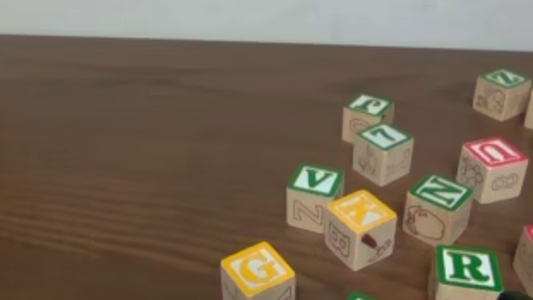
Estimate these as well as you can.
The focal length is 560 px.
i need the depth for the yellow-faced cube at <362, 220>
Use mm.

approx. 319 millimeters

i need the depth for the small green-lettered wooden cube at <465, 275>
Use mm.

approx. 278 millimeters

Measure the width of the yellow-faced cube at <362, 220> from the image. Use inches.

approx. 1.8 inches

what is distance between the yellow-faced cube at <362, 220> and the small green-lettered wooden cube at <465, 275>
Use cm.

approx. 6.1 centimeters

